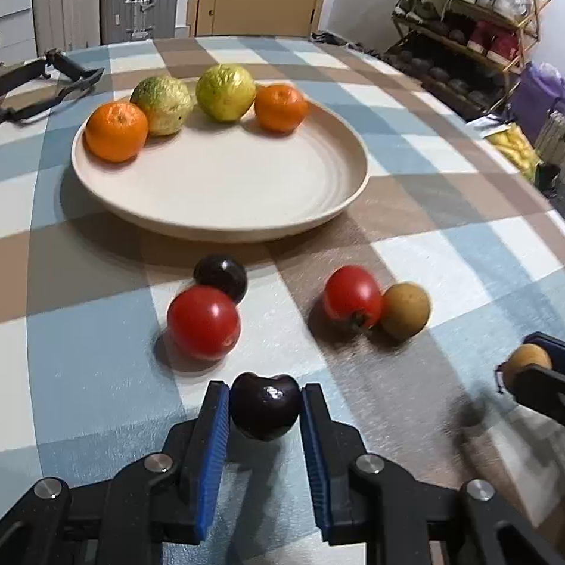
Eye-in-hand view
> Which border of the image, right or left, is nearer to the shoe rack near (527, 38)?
Right
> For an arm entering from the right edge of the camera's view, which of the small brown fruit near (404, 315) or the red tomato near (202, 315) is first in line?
The small brown fruit
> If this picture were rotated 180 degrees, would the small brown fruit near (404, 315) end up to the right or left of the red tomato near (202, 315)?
Left
